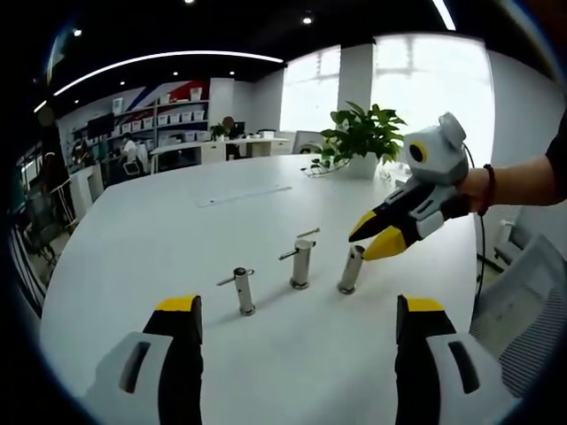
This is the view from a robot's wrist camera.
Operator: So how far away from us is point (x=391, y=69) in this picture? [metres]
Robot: 1.775 metres
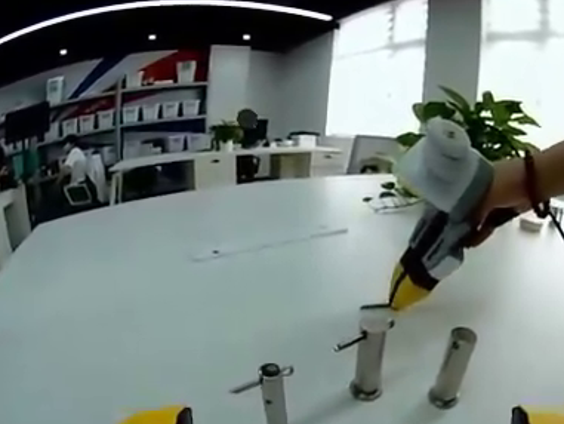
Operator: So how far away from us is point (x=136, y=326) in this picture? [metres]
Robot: 0.300 metres
